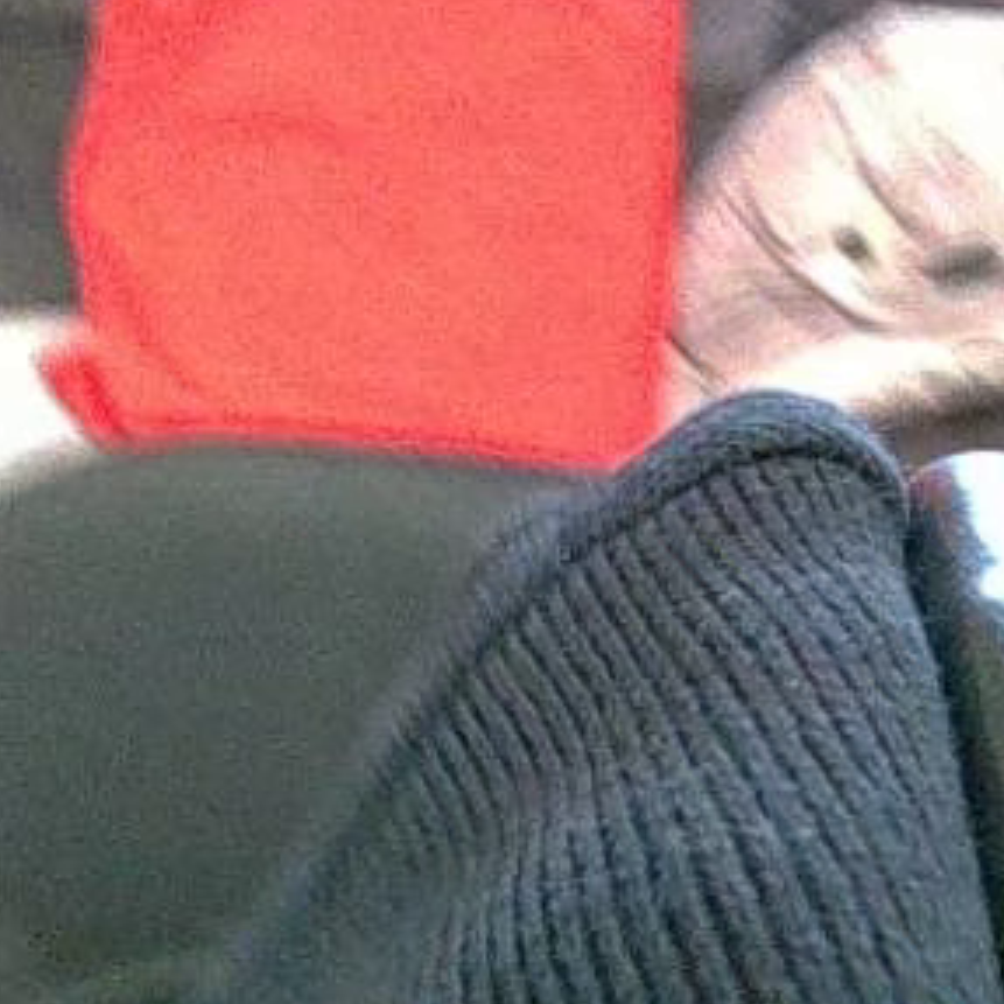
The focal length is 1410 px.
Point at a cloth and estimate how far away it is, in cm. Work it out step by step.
Pixel: (383, 106)
Edge pixels: (95, 43), (678, 79)
Span in the image = sqrt((678 - 95)**2 + (79 - 43)**2) = 584 px
Real span ~ 37.7 cm
Distance = focal length * real span / span in the image = 1410 * 37.7 / 584 = 91.0 cm
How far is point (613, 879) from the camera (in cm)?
6.3
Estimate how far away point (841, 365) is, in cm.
86.6
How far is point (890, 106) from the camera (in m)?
0.838
